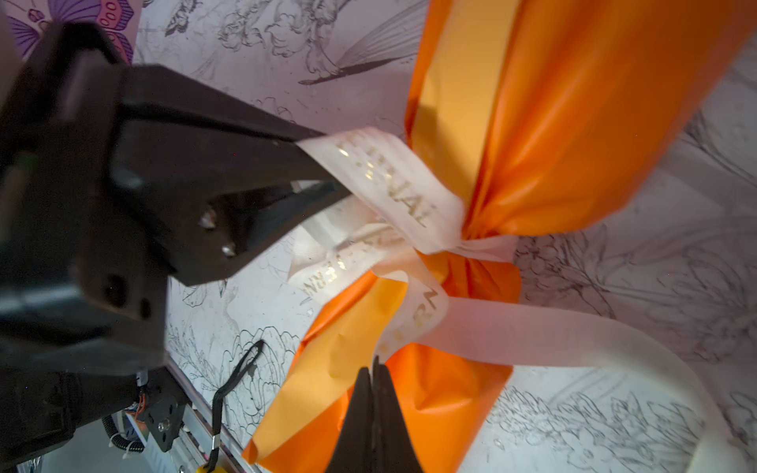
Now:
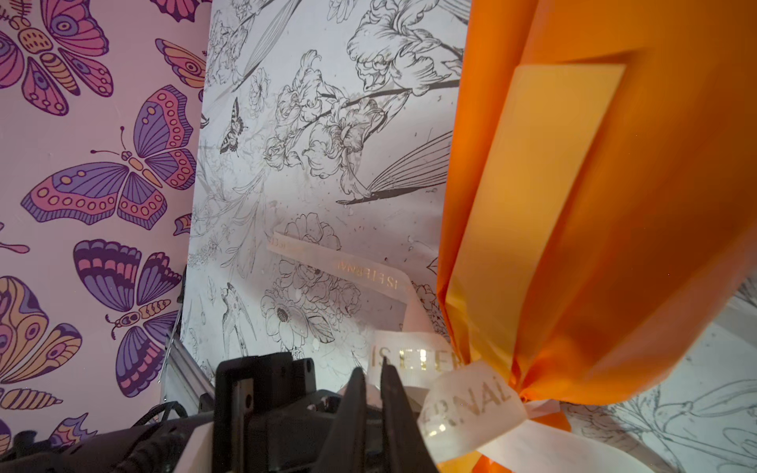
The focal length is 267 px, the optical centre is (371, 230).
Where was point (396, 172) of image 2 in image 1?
[370, 44]
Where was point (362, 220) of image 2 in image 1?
[326, 100]
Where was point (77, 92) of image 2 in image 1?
out of view
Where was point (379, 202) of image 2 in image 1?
[347, 79]
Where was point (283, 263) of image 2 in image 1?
hidden
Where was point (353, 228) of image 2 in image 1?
[314, 111]
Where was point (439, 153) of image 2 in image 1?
[420, 19]
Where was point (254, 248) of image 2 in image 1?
hidden
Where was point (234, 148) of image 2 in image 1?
[184, 29]
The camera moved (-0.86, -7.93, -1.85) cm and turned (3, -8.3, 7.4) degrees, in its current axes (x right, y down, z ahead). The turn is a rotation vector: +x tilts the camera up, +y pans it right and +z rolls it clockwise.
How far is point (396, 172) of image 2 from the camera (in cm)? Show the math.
Match in image 1: (370, 44)
Lens distortion: small, but non-square pixels can throw off triangulation
Estimated depth ~ 23.5 cm
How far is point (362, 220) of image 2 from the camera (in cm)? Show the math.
Match in image 1: (326, 100)
Lens distortion: small, but non-square pixels can throw off triangulation
Estimated depth ~ 25.7 cm
